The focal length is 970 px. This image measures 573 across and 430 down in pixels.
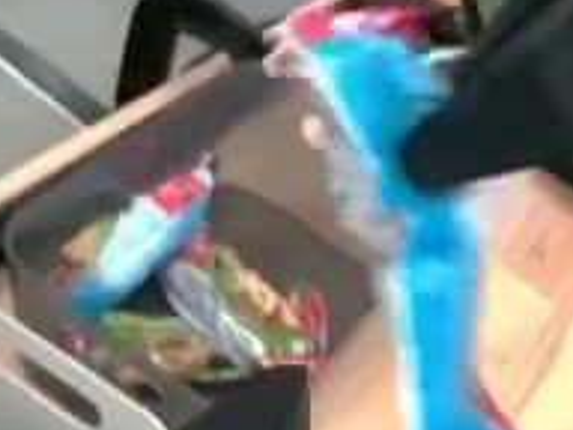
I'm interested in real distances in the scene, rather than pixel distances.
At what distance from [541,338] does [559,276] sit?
0.06m

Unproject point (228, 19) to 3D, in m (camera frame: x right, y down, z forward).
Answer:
(-0.034, -0.121, 0.613)

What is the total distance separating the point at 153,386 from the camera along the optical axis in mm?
400

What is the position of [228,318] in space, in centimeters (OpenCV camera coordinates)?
(-2.6, 4.9, 45.8)

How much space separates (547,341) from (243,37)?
0.864 ft

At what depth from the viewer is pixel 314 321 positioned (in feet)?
1.56

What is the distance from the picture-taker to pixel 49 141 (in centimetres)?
177.0

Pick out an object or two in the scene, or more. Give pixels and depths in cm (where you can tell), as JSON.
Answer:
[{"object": "blue granola bar", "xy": [431, 306], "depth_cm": 19.5}, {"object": "clear bin", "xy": [210, 207]}]

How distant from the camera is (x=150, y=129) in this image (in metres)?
0.52

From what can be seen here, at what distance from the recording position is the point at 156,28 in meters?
0.64

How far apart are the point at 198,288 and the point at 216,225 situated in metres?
0.08

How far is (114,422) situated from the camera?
14.65 inches

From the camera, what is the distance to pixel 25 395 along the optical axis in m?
0.40

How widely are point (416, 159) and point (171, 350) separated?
0.864ft

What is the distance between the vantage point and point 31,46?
1.93 metres
